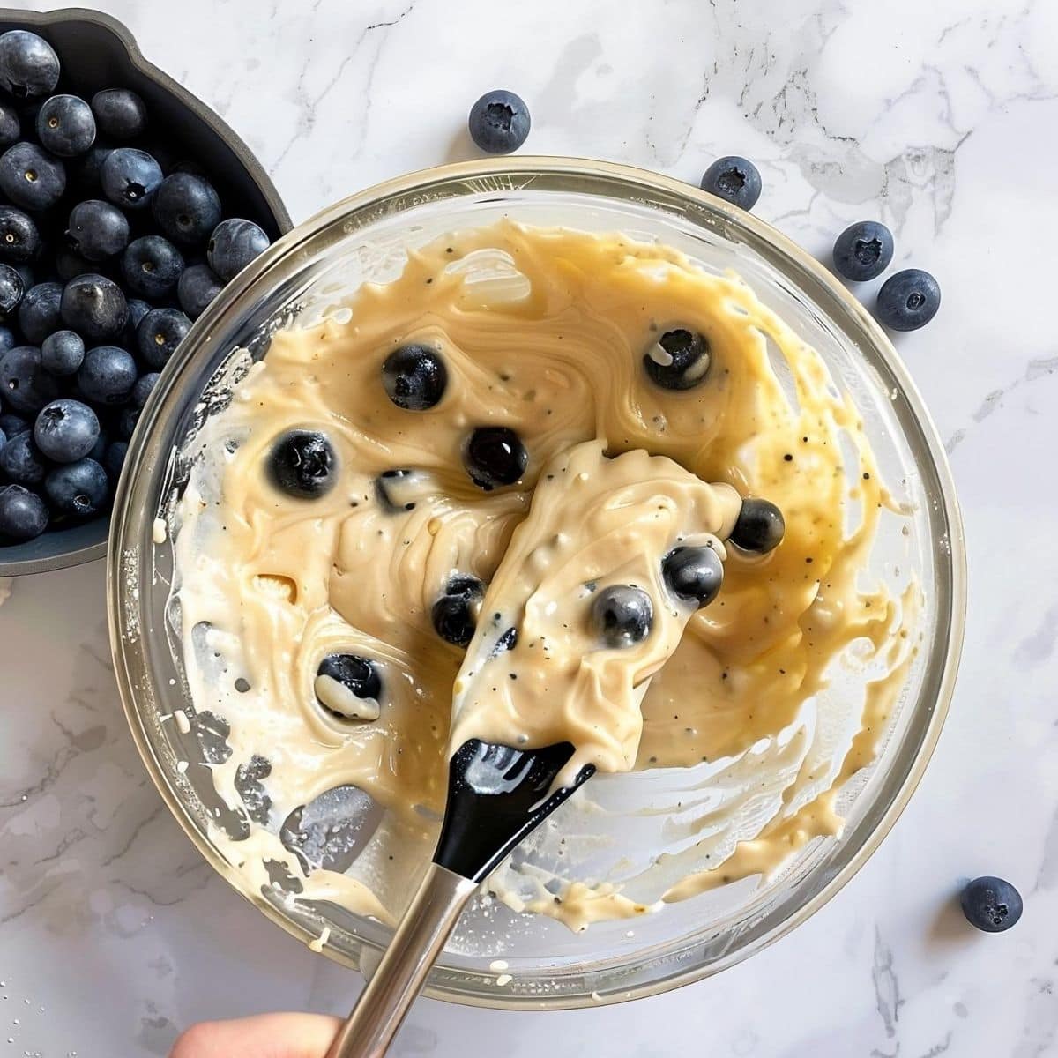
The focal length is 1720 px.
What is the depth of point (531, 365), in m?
0.44
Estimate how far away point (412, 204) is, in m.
0.42
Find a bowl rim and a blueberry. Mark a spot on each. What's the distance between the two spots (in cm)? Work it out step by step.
Bowl rim: at (793, 256), depth ≈ 42.4 cm
Blueberry: at (186, 208), depth ≈ 46.2 cm
Gap across the image ≈ 15.8 cm
Depth gap = 46.2 - 42.4 = 3.8 cm
Total distance = sqrt(gap across the image^2 + depth gap^2) = sqrt(15.8^2 + 3.8^2) = 16.3 cm
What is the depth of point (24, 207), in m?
0.47
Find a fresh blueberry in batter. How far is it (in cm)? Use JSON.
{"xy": [458, 609], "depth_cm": 43.1}
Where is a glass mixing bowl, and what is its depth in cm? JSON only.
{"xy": [382, 253], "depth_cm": 43.4}
